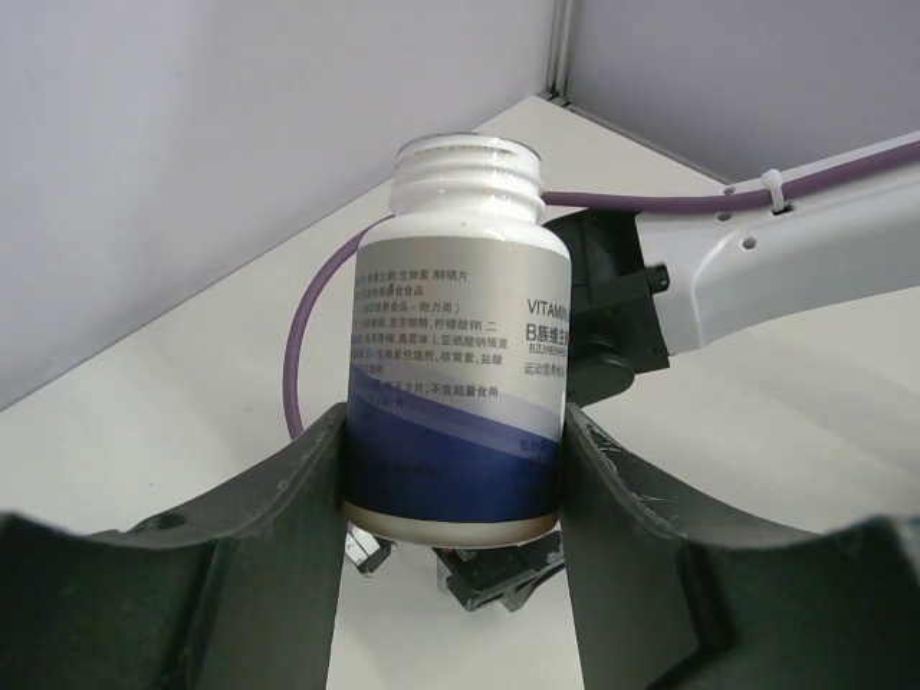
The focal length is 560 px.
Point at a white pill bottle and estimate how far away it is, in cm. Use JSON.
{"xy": [462, 281], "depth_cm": 11.0}
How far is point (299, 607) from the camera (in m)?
0.097
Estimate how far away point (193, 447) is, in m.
0.532
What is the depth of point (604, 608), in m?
0.090
